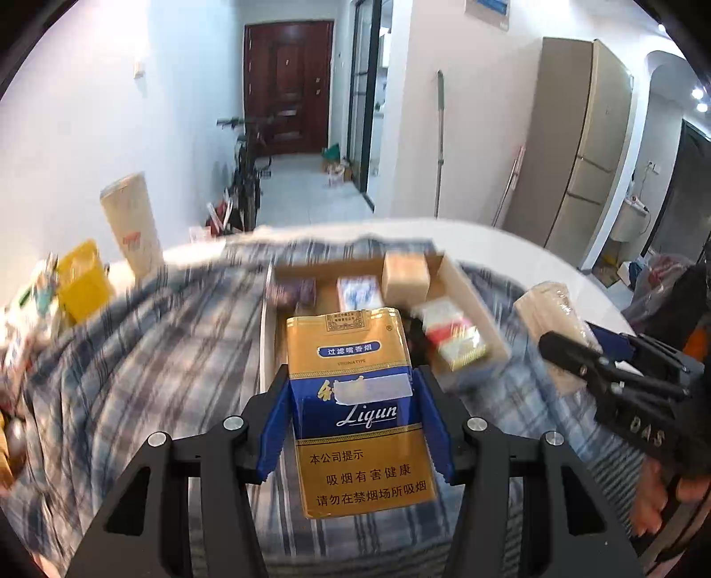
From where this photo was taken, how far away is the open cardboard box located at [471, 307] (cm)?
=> Around 30.3 cm.
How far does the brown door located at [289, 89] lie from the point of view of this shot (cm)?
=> Around 283.1 cm.
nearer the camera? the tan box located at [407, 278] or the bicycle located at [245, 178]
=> The tan box.
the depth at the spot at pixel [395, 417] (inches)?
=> Around 3.8 in.
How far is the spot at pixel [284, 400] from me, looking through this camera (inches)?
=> Around 3.7 in.
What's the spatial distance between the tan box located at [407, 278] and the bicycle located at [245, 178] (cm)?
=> Around 172.1 cm.
